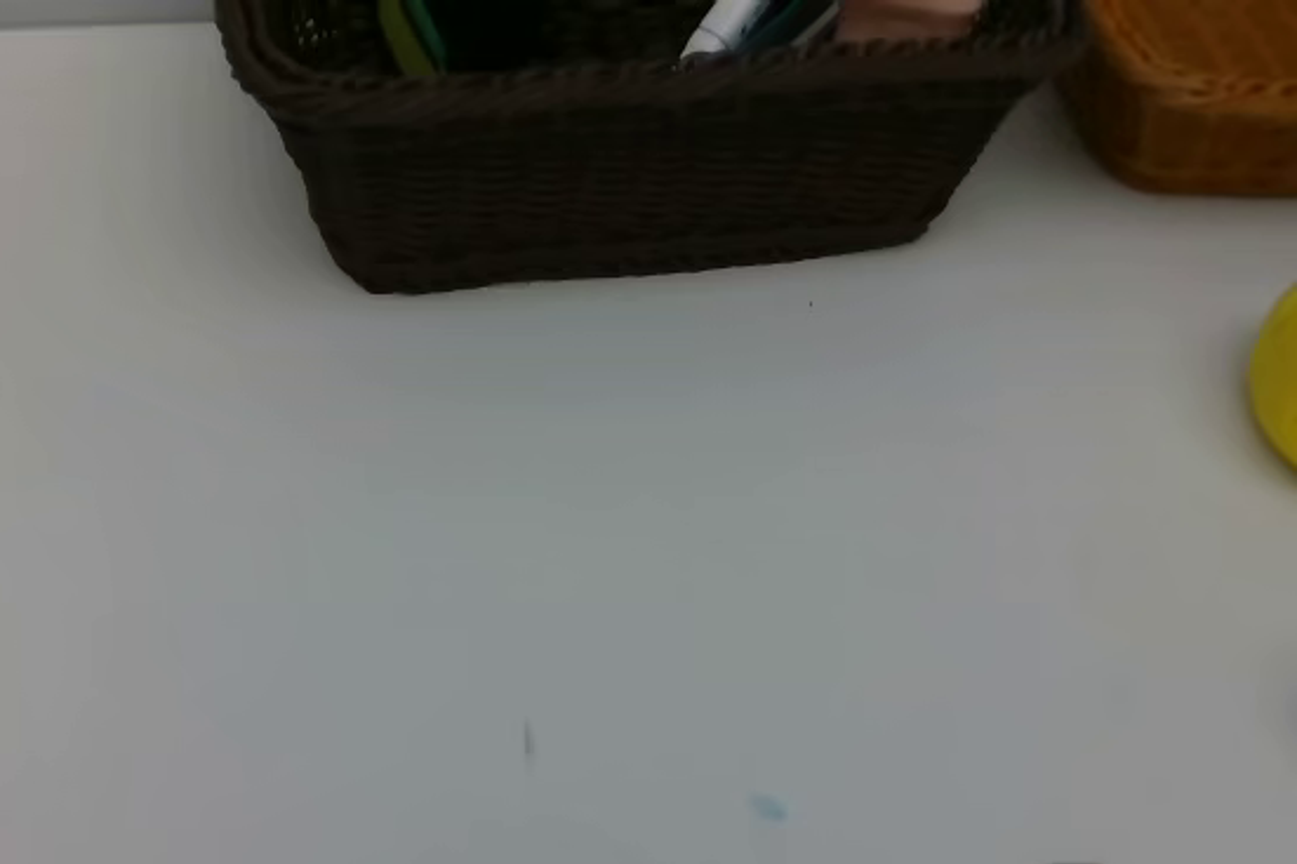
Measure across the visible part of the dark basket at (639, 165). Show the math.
Physical size ≈ 25.3 cm
Edges: (285, 147), (985, 147)
Size in the image = 985 - 285 = 700 px
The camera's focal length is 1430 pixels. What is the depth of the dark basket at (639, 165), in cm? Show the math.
Distance from the camera = focal length * physical size / size in the image = 1430 * 25.3 / 700 = 51.7 cm
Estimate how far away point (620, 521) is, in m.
0.484
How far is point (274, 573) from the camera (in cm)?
46.0
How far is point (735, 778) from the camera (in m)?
0.424
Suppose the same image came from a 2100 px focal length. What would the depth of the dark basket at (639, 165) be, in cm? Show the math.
Distance from the camera = focal length * physical size / size in the image = 2100 * 25.3 / 700 = 75.9 cm
